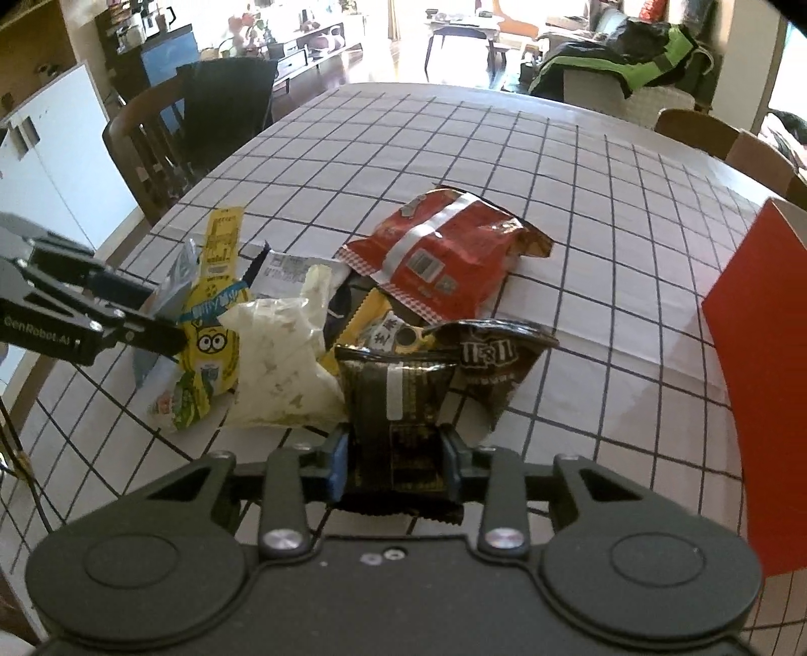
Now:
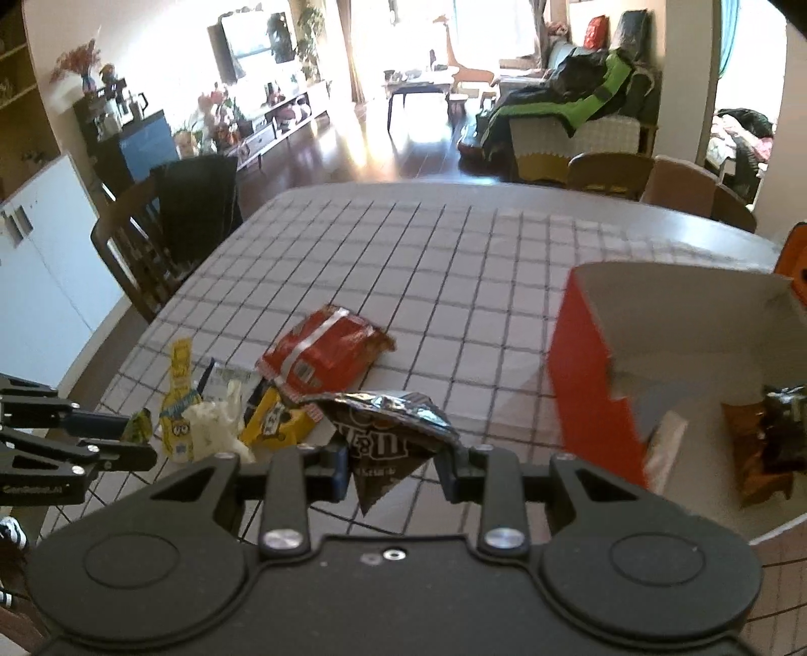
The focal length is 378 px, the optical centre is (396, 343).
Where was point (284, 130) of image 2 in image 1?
[315, 57]
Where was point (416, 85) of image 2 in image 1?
[460, 26]
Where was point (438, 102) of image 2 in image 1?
[480, 47]
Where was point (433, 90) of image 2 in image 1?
[476, 34]
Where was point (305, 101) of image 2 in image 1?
[340, 32]
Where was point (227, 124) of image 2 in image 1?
[257, 46]
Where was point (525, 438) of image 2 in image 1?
[697, 390]
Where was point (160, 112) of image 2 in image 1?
[188, 26]
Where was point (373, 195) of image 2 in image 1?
[461, 96]
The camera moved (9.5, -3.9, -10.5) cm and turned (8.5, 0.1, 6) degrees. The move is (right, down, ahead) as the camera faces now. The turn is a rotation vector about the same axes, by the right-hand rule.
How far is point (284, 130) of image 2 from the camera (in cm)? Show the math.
Same point in image 1: (315, 57)
Lens distortion: too large to triangulate
Depth by eye ≈ 309.7 cm
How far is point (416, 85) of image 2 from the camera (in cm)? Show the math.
Same point in image 1: (460, 26)
Lens distortion: too large to triangulate
Depth by eye ≈ 279.1 cm
